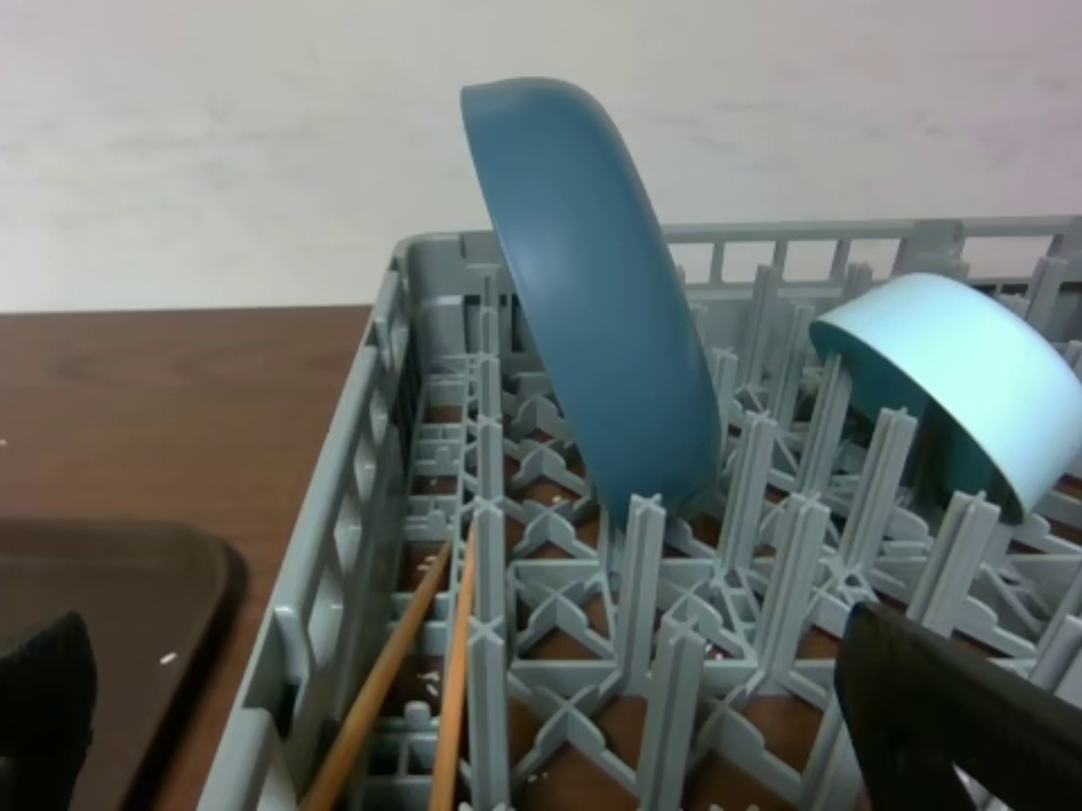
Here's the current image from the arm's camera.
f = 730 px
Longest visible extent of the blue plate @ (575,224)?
0.157 meters.
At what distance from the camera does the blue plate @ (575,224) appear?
0.227 meters.
